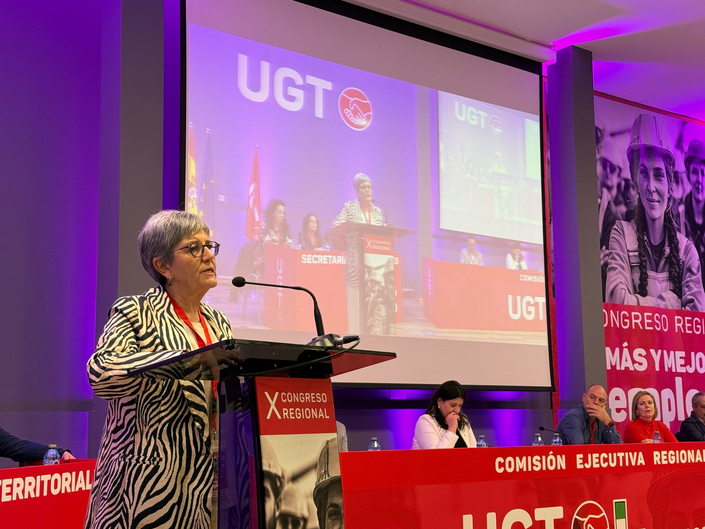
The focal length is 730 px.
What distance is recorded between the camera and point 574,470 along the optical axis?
10.2 ft

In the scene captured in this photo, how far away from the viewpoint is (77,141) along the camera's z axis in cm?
462

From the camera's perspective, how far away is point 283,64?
5.19 m

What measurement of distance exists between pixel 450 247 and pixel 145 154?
257cm

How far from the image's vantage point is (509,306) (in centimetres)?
616

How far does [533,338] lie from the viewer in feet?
20.5

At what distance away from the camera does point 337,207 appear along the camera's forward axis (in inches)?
210

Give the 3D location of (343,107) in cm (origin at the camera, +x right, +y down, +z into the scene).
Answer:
(-7, -118, 550)

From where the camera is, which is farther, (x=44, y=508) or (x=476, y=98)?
(x=476, y=98)

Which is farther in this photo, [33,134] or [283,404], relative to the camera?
[33,134]

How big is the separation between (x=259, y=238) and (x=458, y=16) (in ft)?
9.10

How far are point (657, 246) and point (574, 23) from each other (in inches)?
101

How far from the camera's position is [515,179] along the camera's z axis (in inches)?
252

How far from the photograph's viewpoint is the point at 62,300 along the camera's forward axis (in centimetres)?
440

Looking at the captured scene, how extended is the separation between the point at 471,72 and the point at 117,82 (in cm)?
315

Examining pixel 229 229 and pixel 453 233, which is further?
pixel 453 233

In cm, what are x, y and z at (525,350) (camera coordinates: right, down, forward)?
(146, 72, 618)

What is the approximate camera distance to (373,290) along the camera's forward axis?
538cm

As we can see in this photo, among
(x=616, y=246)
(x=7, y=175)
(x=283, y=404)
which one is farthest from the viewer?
(x=616, y=246)

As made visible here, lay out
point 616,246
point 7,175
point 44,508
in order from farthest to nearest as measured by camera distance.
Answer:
point 616,246
point 7,175
point 44,508

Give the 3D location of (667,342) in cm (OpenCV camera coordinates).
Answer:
(325, 80, 755)

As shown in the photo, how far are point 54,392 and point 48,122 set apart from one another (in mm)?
1650

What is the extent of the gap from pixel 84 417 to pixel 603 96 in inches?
235
